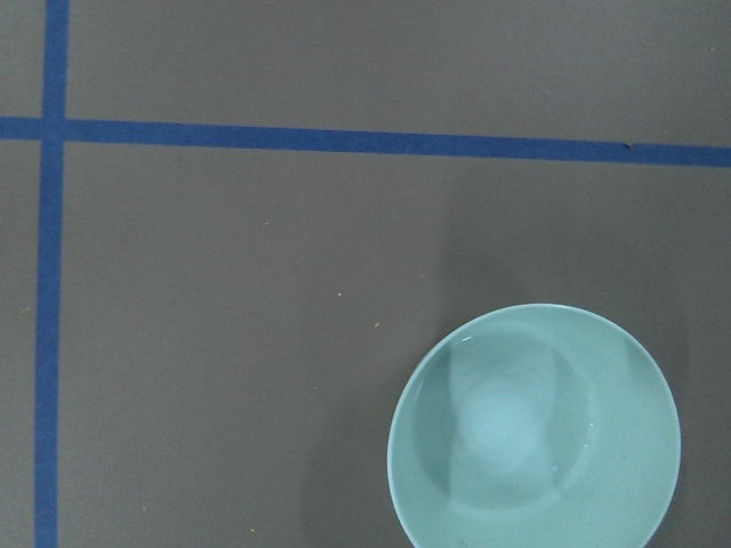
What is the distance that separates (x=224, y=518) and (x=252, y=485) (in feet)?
0.068

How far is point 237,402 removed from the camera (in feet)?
0.822

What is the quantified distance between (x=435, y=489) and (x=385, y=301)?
0.304ft

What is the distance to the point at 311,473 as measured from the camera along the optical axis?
0.255m

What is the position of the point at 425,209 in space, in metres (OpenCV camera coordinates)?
(0.029, -0.032, 0.255)

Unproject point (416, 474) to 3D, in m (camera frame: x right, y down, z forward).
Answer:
(0.024, 0.093, 0.248)

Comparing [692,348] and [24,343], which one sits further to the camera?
[692,348]

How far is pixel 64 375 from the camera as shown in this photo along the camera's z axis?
24.4 centimetres

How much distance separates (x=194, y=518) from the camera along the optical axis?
0.823 ft

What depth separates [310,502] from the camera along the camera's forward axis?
0.255 meters

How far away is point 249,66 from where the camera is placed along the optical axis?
0.246m

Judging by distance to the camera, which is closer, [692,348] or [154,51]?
[154,51]

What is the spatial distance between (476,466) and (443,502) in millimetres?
23

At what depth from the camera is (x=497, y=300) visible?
25.9 centimetres

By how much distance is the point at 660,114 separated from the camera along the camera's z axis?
0.860 ft

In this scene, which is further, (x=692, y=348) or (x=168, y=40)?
(x=692, y=348)

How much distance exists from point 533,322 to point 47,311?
0.224 metres

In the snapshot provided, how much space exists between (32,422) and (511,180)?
252mm

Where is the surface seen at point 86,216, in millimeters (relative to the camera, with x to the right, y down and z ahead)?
(-128, -27, 242)

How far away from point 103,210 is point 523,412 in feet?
0.721

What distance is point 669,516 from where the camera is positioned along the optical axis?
27.0cm
